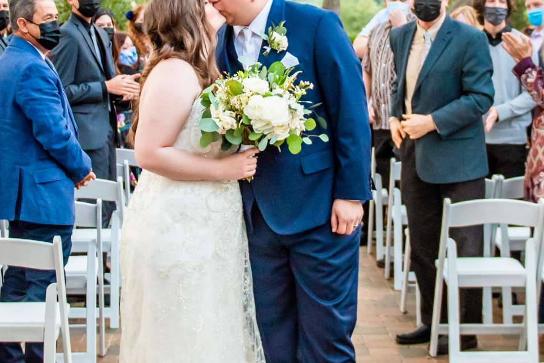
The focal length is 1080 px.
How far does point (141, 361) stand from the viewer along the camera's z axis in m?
4.18

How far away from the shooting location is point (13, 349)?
553cm

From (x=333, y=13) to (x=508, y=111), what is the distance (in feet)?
12.3

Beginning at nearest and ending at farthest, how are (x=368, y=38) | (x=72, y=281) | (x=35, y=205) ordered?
(x=35, y=205), (x=72, y=281), (x=368, y=38)

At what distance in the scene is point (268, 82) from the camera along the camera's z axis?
3.86 m

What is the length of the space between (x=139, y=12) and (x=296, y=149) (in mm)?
5194

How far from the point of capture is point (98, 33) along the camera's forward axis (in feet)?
24.5

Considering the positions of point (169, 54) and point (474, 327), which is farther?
point (474, 327)

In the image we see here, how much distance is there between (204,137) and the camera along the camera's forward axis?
12.9 feet

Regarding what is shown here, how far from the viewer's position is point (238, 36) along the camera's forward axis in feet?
13.9

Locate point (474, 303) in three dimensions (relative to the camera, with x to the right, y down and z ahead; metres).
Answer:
(1.19, 0.72, 6.47)

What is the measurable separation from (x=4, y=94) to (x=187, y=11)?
153 centimetres

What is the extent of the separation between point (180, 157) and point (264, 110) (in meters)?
0.43

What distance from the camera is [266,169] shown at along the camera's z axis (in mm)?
4120

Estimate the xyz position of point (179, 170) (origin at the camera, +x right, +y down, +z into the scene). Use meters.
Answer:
(-0.34, -0.04, 4.02)

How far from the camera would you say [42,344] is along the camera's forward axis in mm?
5511

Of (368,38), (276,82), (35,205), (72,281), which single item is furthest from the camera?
(368,38)

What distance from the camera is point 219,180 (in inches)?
161

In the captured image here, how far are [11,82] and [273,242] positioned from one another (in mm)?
1811

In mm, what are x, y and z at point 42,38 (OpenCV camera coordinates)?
(-1174, -728, 5476)

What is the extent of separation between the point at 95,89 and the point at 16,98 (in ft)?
6.45

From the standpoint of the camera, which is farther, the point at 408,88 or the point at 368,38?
the point at 368,38

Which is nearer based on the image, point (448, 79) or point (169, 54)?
point (169, 54)
